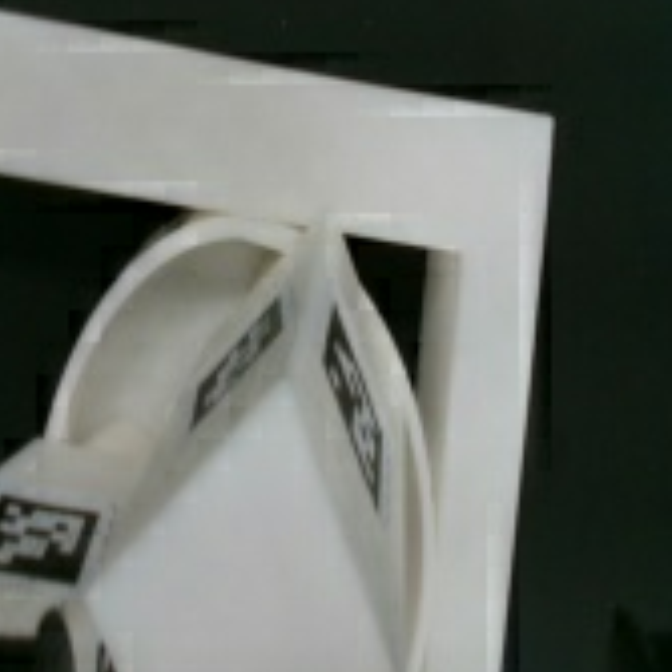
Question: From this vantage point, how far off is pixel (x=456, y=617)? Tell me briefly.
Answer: Depth: 6.8 inches.

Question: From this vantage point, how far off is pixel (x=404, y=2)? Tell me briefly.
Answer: Depth: 7.0 inches.

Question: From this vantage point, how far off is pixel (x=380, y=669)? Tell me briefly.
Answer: Depth: 3.9 inches.

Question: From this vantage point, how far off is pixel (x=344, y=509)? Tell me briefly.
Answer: Depth: 3.9 inches.

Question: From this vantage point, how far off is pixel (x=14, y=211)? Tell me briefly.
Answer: Depth: 6.7 inches.

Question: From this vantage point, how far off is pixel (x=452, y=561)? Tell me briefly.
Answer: Depth: 6.7 inches.

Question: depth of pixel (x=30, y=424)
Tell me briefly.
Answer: Approximately 7.0 inches.

